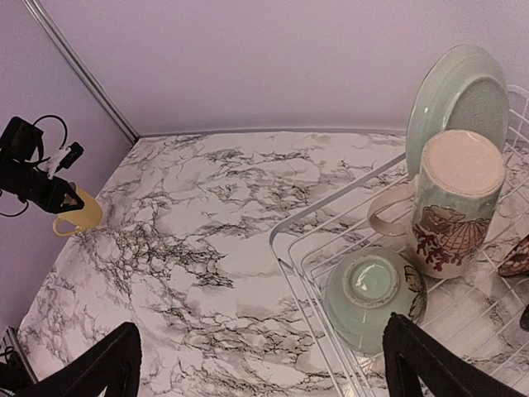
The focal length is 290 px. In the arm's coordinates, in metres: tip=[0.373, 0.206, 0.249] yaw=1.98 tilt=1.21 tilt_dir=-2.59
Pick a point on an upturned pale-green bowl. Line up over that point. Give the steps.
Upturned pale-green bowl: at (370, 291)
Where the gripper would land: (338, 379)
Offset right in the image: about 0.049 m
Offset up in the image: about 0.068 m
Image right, in the arm's axes = (cos(yaw), sin(yaw)) = (cos(1.98), sin(1.98)) = (-0.398, 0.917)
Image up, in the arm's axes = (-sin(yaw), cos(yaw)) = (-0.917, -0.398)
Move = offset right * image right + offset up * image up = 0.049 * (-0.398, 0.917) + 0.068 * (-0.917, -0.398) = (-0.082, 0.018) m
New position = tip + move = (0.373, 0.206) + (-0.082, 0.018) = (0.291, 0.224) m
Distance to move = sqrt((-0.082)^2 + 0.018^2) = 0.084 m
Lined up already (within 0.02 m)? 0.084 >= 0.02, so no
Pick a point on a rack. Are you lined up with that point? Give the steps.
Rack: at (331, 217)
Where the gripper would land: (338, 379)
Offset right in the image: about 0.022 m, after correcting for the viewing angle (in raw pixels, the point is left of the landing spot)
Offset up in the image: about 0.219 m
Image right, in the arm's axes = (cos(yaw), sin(yaw)) = (cos(1.98), sin(1.98)) = (-0.398, 0.917)
Image up, in the arm's axes = (-sin(yaw), cos(yaw)) = (-0.917, -0.398)
Move = offset right * image right + offset up * image up = 0.022 * (-0.398, 0.917) + 0.219 * (-0.917, -0.398) = (-0.210, -0.067) m
New position = tip + move = (0.373, 0.206) + (-0.210, -0.067) = (0.163, 0.139) m
Distance to move = sqrt((-0.210)^2 + (-0.067)^2) = 0.220 m
Lined up (within 0.02 m)? 0.220 >= 0.02, so no
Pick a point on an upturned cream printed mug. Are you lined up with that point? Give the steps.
Upturned cream printed mug: at (456, 203)
Where the gripper would land: (338, 379)
Offset right in the image: about 0.127 m
Offset up in the image: about 0.089 m
Image right, in the arm's axes = (cos(yaw), sin(yaw)) = (cos(1.98), sin(1.98)) = (-0.398, 0.917)
Image up, in the arm's axes = (-sin(yaw), cos(yaw)) = (-0.917, -0.398)
Move = offset right * image right + offset up * image up = 0.127 * (-0.398, 0.917) + 0.089 * (-0.917, -0.398) = (-0.132, 0.081) m
New position = tip + move = (0.373, 0.206) + (-0.132, 0.081) = (0.241, 0.287) m
Distance to move = sqrt((-0.132)^2 + 0.081^2) = 0.155 m
Lined up (within 0.02 m)? 0.155 >= 0.02, so no
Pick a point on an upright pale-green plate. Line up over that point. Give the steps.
Upright pale-green plate: at (459, 87)
Where the gripper would land: (338, 379)
Offset right in the image: about 0.190 m
Offset up in the image: about 0.197 m
Image right, in the arm's axes = (cos(yaw), sin(yaw)) = (cos(1.98), sin(1.98)) = (-0.398, 0.917)
Image up, in the arm's axes = (-sin(yaw), cos(yaw)) = (-0.917, -0.398)
Move = offset right * image right + offset up * image up = 0.190 * (-0.398, 0.917) + 0.197 * (-0.917, -0.398) = (-0.256, 0.096) m
New position = tip + move = (0.373, 0.206) + (-0.256, 0.096) = (0.117, 0.302) m
Distance to move = sqrt((-0.256)^2 + 0.096^2) = 0.273 m
Lined up already (within 0.02 m)? 0.273 >= 0.02, so no
